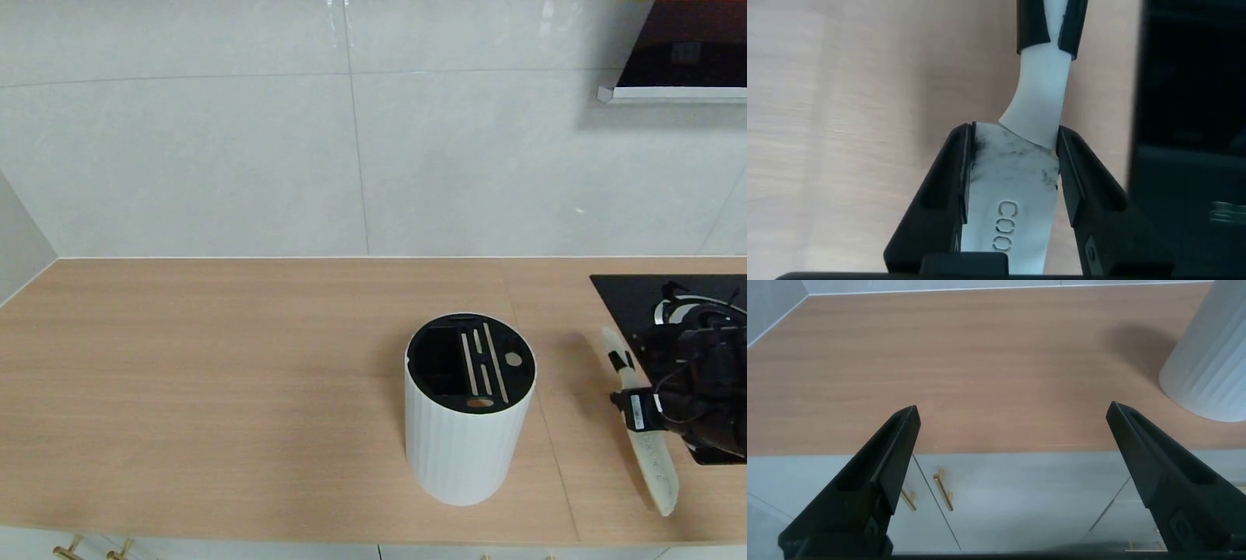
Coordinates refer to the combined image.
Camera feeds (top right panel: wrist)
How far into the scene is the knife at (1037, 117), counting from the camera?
The camera sees the knife at (1037, 117) at a depth of 0.117 m.
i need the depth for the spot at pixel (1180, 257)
The spot at pixel (1180, 257) sits 0.172 m from the camera.
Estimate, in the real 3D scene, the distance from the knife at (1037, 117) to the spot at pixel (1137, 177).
The actual distance between the knife at (1037, 117) and the spot at pixel (1137, 177) is close to 0.106 m.
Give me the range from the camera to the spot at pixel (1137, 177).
The spot at pixel (1137, 177) is at a depth of 0.175 m.
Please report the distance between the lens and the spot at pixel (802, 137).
The spot at pixel (802, 137) sits 0.169 m from the camera.
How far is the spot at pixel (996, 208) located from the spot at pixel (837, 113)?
As the crow flies, the spot at pixel (996, 208) to the spot at pixel (837, 113) is 0.128 m.
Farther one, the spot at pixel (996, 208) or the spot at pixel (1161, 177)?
Between the spot at pixel (996, 208) and the spot at pixel (1161, 177), the one lying at greater depth is the spot at pixel (1161, 177).
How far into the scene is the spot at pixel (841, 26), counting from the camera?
The camera's distance to the spot at pixel (841, 26) comes out to 0.174 m.
